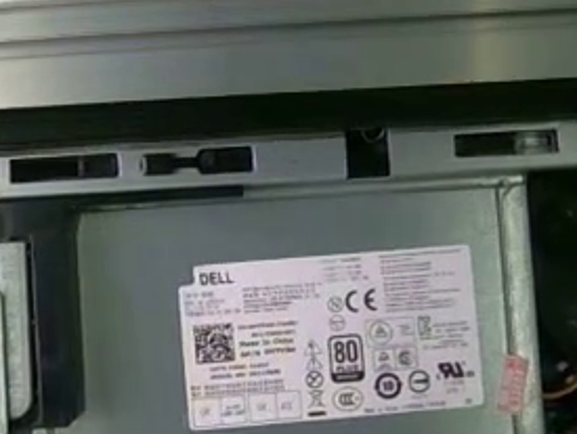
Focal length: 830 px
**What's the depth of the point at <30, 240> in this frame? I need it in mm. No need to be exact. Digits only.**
198

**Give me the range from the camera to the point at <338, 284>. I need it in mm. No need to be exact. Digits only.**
219

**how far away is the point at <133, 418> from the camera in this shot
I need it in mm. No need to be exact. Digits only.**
209

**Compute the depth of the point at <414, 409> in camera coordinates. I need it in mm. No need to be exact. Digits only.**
219

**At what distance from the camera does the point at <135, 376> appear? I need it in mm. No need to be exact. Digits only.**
210

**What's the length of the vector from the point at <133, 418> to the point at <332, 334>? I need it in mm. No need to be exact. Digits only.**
56

